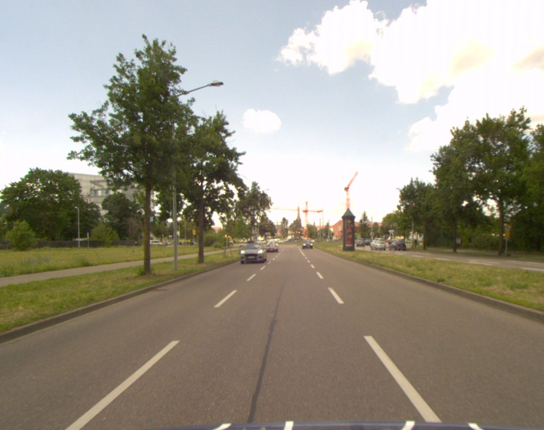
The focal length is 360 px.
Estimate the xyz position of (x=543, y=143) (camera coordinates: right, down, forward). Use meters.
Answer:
(19.33, -5.04, 24.86)

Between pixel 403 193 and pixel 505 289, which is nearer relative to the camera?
pixel 505 289

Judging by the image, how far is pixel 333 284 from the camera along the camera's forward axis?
13150 millimetres

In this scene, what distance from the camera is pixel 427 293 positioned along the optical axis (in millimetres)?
10157

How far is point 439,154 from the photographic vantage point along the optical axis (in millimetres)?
34821

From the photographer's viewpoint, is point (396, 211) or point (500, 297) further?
point (396, 211)

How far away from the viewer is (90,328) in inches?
293

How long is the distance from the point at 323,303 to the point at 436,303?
2807 millimetres

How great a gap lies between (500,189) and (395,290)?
28.8 m

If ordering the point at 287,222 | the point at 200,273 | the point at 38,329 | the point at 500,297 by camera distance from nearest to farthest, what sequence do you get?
the point at 38,329 → the point at 500,297 → the point at 200,273 → the point at 287,222

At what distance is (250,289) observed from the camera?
12.7 meters

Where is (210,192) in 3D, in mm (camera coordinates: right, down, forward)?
(-4025, -1456, 24588)

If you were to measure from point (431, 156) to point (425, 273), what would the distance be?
83.9 ft

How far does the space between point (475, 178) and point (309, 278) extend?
23710 mm

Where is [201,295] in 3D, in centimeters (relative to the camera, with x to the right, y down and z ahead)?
(-224, 263, 1153)

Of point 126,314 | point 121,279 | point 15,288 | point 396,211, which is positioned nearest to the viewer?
point 126,314

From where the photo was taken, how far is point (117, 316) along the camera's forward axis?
856 centimetres

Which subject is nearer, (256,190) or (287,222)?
(256,190)

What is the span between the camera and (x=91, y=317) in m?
8.60

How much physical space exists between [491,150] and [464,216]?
10635 mm

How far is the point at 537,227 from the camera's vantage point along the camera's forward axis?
114 feet

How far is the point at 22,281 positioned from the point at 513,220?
146ft

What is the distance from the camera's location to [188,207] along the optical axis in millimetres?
27393
